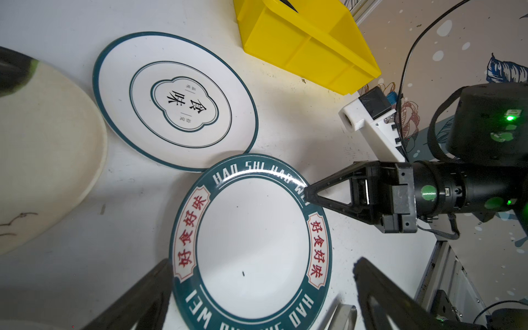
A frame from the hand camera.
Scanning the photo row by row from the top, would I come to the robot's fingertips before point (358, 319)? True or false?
True
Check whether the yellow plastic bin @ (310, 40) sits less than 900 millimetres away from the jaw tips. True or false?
True
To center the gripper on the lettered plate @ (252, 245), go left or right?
Left
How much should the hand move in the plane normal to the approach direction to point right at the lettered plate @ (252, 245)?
10 millimetres to the left, 82 millimetres down
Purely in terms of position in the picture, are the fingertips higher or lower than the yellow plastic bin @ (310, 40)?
Lower
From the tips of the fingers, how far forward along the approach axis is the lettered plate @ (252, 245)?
83 millimetres
